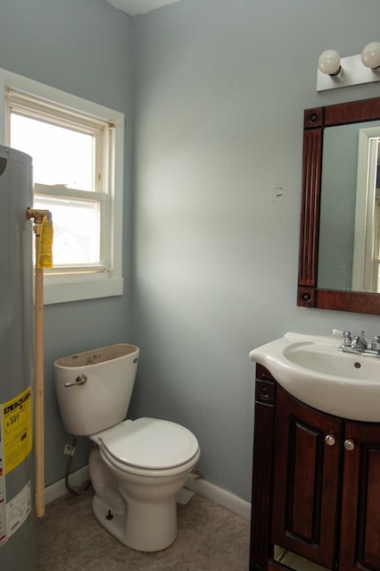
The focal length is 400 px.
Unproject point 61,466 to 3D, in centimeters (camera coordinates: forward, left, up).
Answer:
(209, 64, -91)

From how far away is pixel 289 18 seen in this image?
5.40 ft

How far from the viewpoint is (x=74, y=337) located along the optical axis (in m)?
2.08

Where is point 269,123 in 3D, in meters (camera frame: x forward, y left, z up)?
(1.73, -0.36, 0.73)

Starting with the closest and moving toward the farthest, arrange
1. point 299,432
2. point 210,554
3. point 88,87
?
point 299,432 → point 210,554 → point 88,87

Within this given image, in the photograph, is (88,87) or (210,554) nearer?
(210,554)

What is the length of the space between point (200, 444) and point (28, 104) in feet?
6.10

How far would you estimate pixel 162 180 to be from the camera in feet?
7.07

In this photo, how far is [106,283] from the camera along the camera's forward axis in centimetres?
220

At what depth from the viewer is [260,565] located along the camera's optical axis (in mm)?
1505

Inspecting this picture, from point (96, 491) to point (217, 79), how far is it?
207 cm

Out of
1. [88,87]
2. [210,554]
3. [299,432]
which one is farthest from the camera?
[88,87]

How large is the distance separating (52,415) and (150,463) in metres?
0.66

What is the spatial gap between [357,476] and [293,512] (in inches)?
11.8

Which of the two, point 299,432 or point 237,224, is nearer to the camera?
point 299,432

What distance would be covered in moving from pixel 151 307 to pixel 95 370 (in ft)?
1.68

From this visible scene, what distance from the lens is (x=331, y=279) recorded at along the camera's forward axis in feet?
5.22

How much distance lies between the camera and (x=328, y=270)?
160 centimetres

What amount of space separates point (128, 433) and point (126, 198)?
126 centimetres

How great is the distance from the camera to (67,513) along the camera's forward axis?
199cm

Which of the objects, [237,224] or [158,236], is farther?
[158,236]

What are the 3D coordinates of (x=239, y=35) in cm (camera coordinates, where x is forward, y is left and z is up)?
(179, -23, 116)

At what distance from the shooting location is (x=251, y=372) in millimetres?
1863
